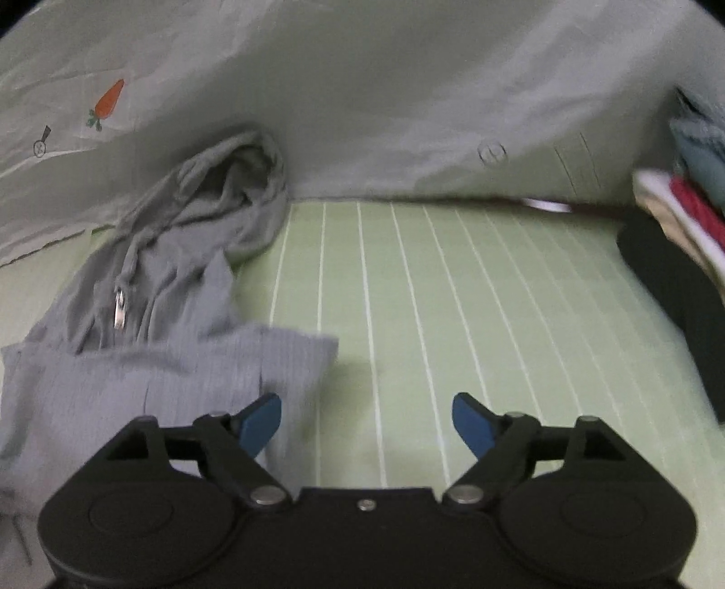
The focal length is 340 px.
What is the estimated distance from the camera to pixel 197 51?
0.22m

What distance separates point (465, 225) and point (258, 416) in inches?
12.57

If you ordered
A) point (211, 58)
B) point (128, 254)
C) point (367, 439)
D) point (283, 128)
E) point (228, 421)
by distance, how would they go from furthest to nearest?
point (283, 128) → point (128, 254) → point (211, 58) → point (367, 439) → point (228, 421)

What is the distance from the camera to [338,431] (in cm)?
20.4

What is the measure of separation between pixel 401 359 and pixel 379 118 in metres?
0.25

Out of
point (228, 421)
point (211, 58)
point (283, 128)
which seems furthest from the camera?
point (283, 128)

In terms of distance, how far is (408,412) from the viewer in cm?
21.5

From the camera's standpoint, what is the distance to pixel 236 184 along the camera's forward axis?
35.1cm

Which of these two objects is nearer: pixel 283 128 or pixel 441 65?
pixel 441 65

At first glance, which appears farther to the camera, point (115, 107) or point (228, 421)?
point (115, 107)

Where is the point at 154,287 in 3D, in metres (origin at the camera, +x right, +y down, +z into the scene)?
(-0.185, -0.024, 0.247)

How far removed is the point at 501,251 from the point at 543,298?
0.07 m

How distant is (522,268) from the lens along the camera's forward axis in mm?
319

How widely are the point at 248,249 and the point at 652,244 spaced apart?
444 mm

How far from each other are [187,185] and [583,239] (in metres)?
0.49

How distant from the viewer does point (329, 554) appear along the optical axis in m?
0.04

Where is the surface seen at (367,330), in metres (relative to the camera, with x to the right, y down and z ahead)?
(-0.002, 0.011, 0.257)

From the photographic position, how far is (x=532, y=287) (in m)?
0.30

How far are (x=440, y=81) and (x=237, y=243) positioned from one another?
25.7 centimetres

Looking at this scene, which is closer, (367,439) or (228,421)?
(228,421)

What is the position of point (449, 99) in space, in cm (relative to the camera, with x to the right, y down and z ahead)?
(8.1, -22.2, 29.0)

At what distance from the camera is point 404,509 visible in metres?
0.05

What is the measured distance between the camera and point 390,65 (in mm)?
263
